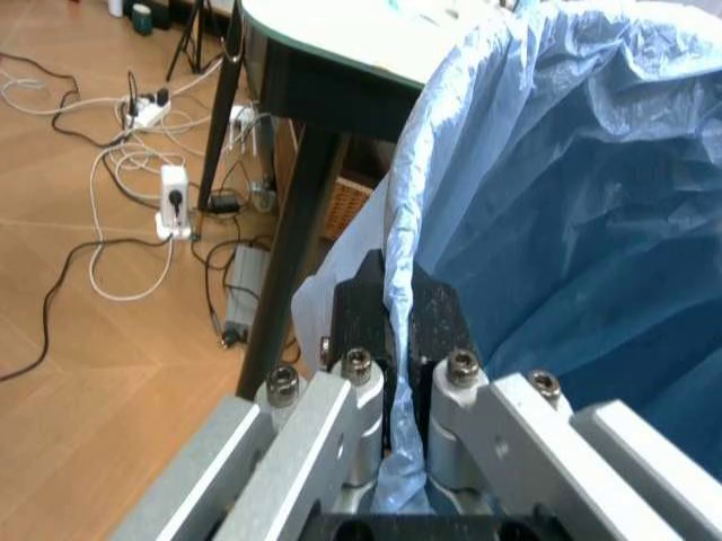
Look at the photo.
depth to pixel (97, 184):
1157 millimeters
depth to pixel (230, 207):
1308 millimeters
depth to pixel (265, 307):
433 millimeters
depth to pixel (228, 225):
1266 millimeters
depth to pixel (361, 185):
1138 millimeters
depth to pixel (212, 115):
964 millimeters
